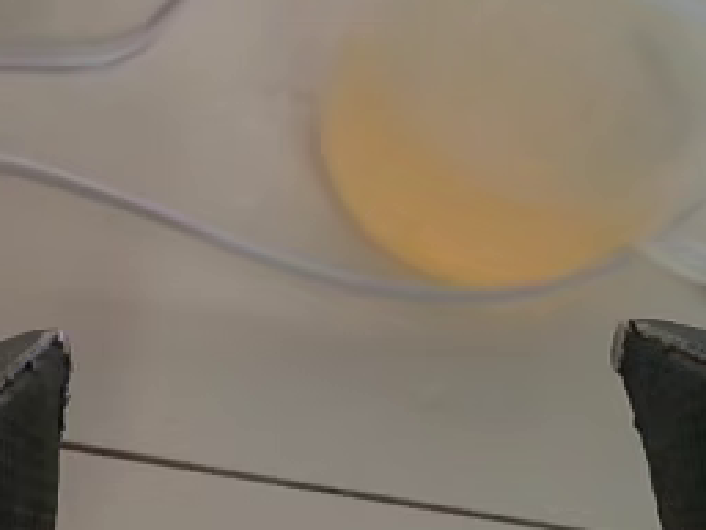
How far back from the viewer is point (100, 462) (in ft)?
0.77

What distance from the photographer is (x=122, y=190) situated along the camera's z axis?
0.886 feet

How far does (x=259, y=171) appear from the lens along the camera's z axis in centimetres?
28.5

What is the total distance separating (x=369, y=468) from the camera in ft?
0.83

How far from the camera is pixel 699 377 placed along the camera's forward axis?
0.09 m

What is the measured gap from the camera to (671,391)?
9.7 centimetres

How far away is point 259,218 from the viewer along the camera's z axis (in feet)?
0.91

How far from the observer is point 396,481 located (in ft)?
0.83
